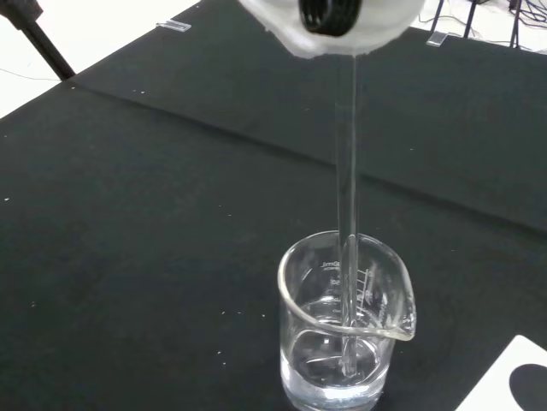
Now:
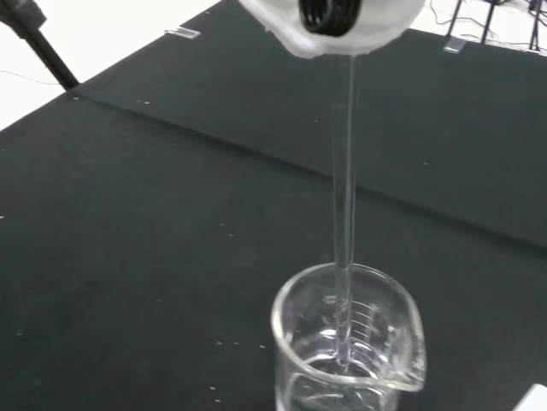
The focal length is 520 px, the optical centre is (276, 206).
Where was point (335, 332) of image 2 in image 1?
[332, 298]
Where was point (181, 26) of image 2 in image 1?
[172, 20]
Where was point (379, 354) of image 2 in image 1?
[373, 318]
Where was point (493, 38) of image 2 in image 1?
[475, 36]
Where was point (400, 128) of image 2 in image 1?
[388, 115]
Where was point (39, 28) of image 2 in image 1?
[36, 20]
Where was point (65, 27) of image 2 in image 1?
[49, 24]
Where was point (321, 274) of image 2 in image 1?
[320, 241]
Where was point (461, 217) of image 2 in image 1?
[447, 197]
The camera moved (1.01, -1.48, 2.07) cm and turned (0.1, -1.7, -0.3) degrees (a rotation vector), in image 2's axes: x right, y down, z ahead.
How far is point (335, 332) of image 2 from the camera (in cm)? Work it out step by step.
In image 1: (332, 298)
Lens distortion: small
Without the rotation = (332, 298) rotated by (-0.1, 1.7, 0.3) degrees = (347, 300)
Shift in y = 300 - 332 = -32 px
Pixels from centre = 300 - 206 = 94 px
Depth = (focal length · move down - pixels from centre · move ahead) / shift = (520 · (-1.48) - 94 · 2.07) / (-32) = (-769.6 - 194.58) / (-32) = -964.18 / (-32) = 30.1 cm
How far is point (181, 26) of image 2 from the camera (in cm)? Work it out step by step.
In image 1: (172, 20)
Lens distortion: small
Without the rotation = (172, 20) rotated by (-0.1, 1.7, 0.3) degrees = (189, 22)
Shift in x = 189 - 181 = 8 px, too small to triangulate
Depth ≈ 71.4 cm
